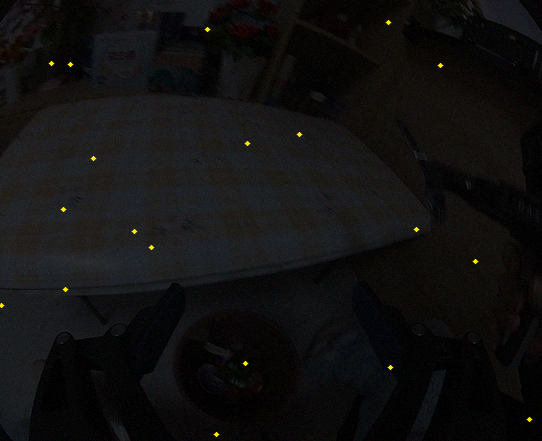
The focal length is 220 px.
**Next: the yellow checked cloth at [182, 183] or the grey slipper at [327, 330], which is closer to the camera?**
the yellow checked cloth

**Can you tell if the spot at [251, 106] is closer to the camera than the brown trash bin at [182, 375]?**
no

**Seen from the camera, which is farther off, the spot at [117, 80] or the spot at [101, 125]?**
the spot at [117, 80]

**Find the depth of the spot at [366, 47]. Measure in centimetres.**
about 72.4 cm

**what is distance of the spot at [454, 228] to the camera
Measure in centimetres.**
about 54.9 cm

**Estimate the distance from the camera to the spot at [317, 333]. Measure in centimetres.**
about 73.4 cm

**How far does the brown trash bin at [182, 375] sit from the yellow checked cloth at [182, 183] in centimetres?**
about 37.2 cm

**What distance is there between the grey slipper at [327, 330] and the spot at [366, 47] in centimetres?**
about 120.4 cm

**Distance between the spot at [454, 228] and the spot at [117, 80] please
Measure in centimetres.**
about 133.3 cm

